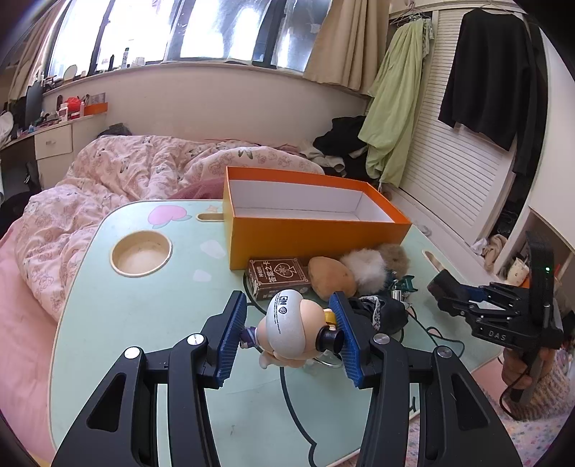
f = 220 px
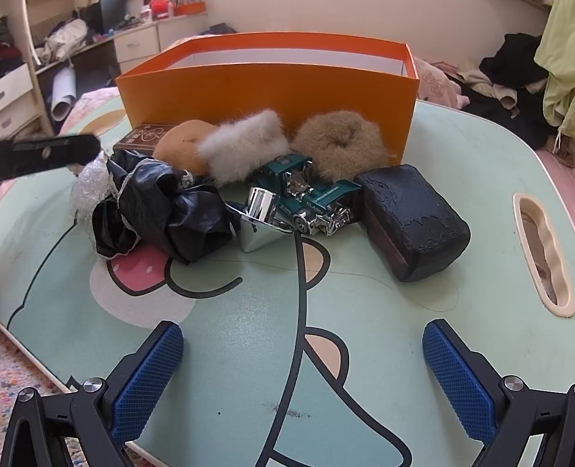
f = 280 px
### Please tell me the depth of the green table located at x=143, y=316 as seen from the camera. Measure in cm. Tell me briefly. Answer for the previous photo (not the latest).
Roughly 15.8 cm from the viewpoint.

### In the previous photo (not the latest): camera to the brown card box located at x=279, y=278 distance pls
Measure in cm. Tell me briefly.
Maybe 20.8 cm.

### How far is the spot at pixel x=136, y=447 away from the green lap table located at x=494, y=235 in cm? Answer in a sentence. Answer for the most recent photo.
My estimate is 21.8 cm.

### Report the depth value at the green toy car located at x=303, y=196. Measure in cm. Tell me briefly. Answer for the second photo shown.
Estimated at 14.3 cm.

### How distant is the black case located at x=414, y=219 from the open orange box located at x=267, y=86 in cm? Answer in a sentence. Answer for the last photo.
I get 12.1 cm.

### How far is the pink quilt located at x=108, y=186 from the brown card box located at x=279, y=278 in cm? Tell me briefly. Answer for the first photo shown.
82.3 cm

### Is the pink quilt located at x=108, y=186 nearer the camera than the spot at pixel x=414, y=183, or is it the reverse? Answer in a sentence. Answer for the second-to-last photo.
It looks like the pink quilt located at x=108, y=186 is nearer.

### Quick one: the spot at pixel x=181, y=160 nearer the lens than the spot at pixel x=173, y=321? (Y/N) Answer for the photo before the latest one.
N

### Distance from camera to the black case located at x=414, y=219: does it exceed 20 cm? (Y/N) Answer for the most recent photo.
N

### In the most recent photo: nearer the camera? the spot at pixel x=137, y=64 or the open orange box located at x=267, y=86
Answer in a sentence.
Pretty sure it's the open orange box located at x=267, y=86.

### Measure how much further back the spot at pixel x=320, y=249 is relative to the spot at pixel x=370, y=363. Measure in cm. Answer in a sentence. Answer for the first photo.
That's about 17.5 cm.

